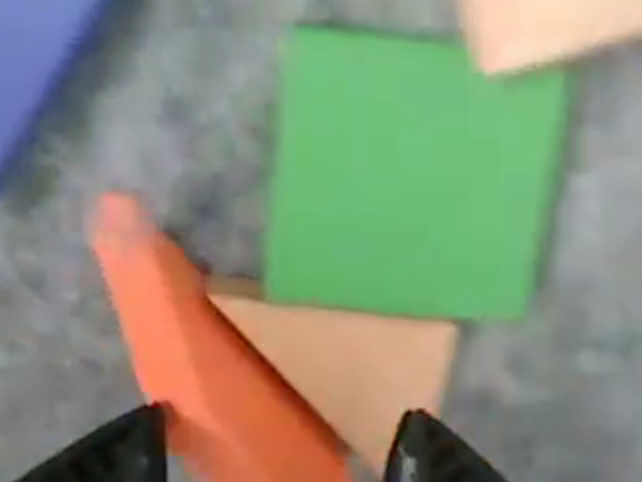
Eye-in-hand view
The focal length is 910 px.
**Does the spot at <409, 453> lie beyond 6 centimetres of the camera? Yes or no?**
Yes.

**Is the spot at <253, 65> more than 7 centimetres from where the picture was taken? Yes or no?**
Yes.

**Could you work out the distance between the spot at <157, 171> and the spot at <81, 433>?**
About 4.9 centimetres.

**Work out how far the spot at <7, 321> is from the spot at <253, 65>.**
About 5.6 centimetres.

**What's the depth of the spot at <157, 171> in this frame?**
About 12.9 centimetres.

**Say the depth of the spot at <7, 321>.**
About 13.8 centimetres.

